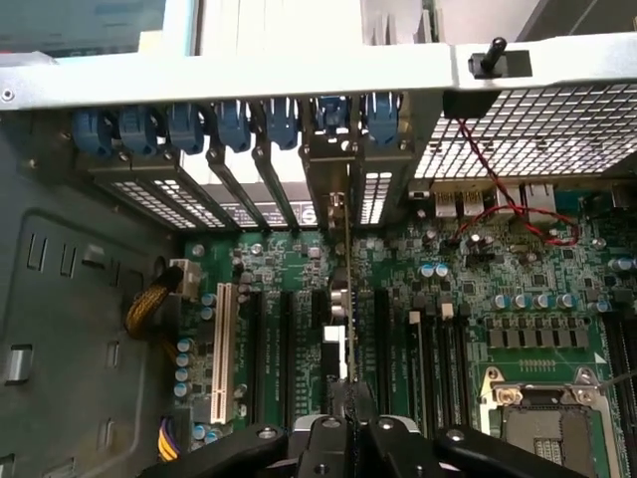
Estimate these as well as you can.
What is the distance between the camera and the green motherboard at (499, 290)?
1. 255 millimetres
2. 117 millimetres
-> 1. 255 millimetres
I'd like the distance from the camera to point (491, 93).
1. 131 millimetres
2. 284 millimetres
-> 1. 131 millimetres
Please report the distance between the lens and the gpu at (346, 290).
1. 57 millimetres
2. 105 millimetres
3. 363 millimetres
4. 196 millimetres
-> 4. 196 millimetres
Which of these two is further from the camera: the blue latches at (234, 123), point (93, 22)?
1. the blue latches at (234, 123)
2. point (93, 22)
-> 2. point (93, 22)
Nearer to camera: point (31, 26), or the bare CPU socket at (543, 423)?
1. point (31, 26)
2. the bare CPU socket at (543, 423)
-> 2. the bare CPU socket at (543, 423)
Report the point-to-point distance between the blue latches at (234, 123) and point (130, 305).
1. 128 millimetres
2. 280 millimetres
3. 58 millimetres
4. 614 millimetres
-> 1. 128 millimetres
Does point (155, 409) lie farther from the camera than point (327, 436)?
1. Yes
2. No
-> 1. Yes
